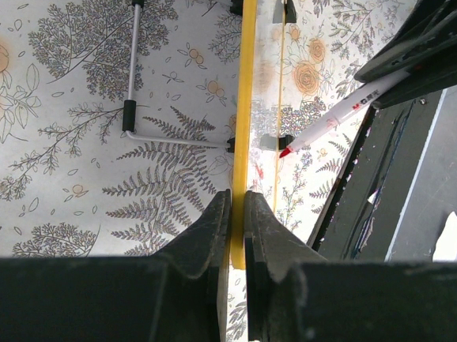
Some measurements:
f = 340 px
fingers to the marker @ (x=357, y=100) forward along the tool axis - 2.0 inches
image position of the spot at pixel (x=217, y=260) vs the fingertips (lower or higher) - Lower
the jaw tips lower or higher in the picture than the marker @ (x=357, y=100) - Lower
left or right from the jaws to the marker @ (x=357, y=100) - Right
